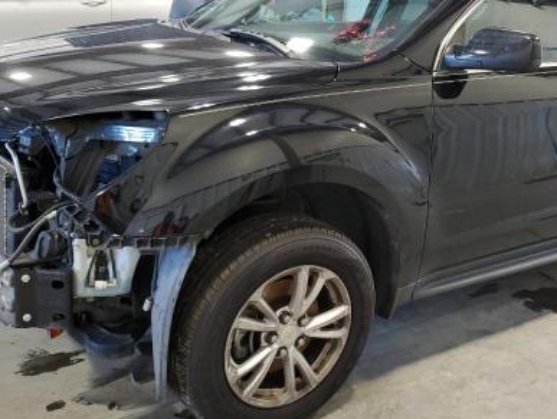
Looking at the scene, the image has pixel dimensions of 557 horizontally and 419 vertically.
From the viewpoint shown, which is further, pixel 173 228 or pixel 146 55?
pixel 146 55

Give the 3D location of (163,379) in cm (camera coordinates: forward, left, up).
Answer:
(224, 33, -49)

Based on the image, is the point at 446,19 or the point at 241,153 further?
the point at 446,19

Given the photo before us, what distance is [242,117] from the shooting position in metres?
2.17

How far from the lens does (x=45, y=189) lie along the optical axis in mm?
2304

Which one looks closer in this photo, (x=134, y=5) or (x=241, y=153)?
(x=241, y=153)

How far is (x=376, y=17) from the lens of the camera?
9.00ft

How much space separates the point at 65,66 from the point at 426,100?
1.16 meters

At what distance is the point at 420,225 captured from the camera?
2.60 metres

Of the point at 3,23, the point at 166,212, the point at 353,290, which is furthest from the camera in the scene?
the point at 3,23

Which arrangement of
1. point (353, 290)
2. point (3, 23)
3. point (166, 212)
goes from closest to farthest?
point (166, 212)
point (353, 290)
point (3, 23)

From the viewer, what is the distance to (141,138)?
2065 millimetres

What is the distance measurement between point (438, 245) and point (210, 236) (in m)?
0.88

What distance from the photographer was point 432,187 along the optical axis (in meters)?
2.57

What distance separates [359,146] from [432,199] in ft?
1.34

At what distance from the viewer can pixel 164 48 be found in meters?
2.63

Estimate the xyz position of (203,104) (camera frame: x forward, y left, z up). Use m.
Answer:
(2.14, 0.21, 0.29)

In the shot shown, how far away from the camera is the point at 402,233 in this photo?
2.56 metres

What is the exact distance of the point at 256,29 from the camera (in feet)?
9.71

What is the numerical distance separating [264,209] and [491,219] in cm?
92

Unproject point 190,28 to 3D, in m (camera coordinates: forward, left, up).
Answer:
(3.16, 0.36, 0.75)

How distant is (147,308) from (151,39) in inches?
42.2

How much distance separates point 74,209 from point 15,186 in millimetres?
268
